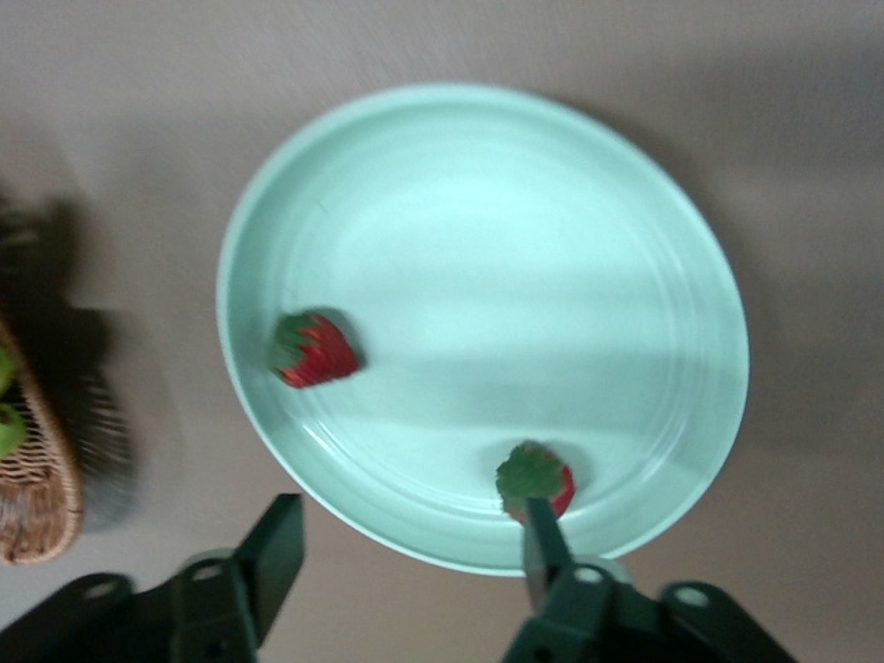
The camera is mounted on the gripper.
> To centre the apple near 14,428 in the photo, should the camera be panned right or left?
Left.
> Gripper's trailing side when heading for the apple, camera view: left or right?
Right.
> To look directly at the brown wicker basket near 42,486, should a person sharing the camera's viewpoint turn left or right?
Left.
